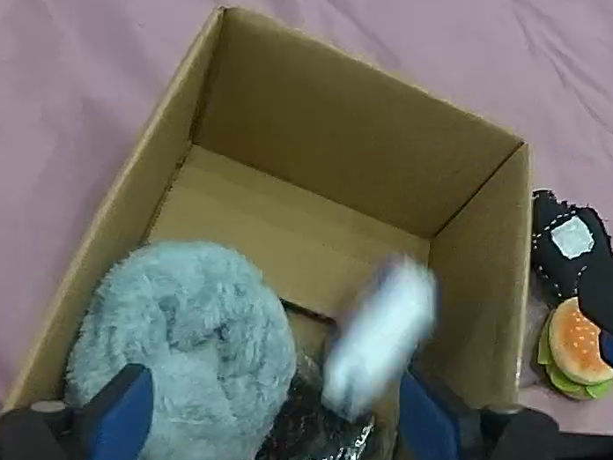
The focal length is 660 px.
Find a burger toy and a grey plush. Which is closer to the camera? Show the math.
Burger toy: at (568, 347), depth ≈ 30.4 cm
Grey plush: at (191, 311), depth ≈ 21.3 cm
Comparison: 21.3 < 30.4
Closer to the camera: grey plush
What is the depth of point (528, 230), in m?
0.25
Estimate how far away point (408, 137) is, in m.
0.29
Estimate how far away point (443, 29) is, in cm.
42.4
